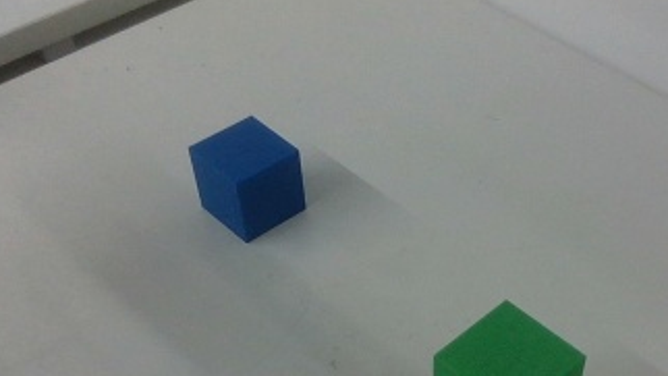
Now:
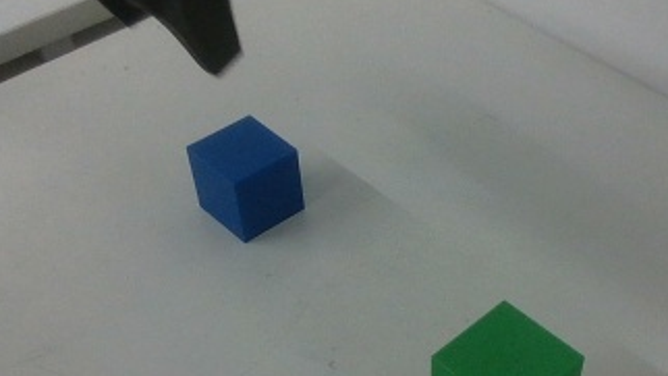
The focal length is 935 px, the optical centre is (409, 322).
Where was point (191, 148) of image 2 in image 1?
[194, 148]
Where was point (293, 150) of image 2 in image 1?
[295, 150]
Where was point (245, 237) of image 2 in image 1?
[247, 237]
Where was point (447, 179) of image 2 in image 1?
[448, 179]
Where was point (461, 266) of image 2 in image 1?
[463, 266]
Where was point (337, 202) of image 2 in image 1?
[338, 202]
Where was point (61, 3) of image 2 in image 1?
[63, 3]
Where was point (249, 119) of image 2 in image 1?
[252, 120]
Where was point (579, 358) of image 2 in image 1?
[581, 357]
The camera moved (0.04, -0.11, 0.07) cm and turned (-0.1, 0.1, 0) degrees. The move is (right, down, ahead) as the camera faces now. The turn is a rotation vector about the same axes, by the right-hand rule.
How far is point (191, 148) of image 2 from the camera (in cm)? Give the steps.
In image 1: (194, 148)
Lens distortion: small
With the camera's turn undone = (194, 148) rotated by (0.1, -0.1, 0) degrees = (192, 146)
Shift in y = 146 - 148 = -2 px, too small to triangulate
Estimated depth ~ 59.1 cm
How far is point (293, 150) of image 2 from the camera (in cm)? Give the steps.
In image 1: (295, 150)
Lens distortion: small
With the camera's turn undone = (295, 150) rotated by (0.1, -0.1, 0) degrees = (293, 148)
Shift in y = 148 - 150 = -2 px, too small to triangulate
Estimated depth ~ 59.3 cm
